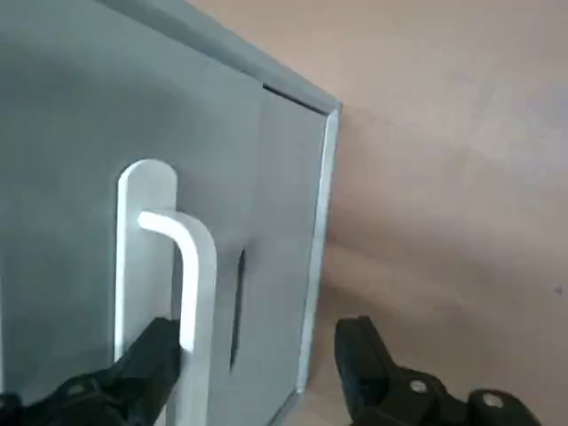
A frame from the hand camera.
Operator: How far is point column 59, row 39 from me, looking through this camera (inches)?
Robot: About 4 in from the camera.
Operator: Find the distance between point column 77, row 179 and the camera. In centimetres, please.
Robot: 12 cm or so.
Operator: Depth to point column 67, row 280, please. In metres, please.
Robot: 0.13 m, roughly.
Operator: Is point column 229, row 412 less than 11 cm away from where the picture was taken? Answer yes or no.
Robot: no
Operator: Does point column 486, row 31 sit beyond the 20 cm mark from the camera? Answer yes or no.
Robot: yes
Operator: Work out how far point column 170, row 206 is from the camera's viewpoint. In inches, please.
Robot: Roughly 6 in.
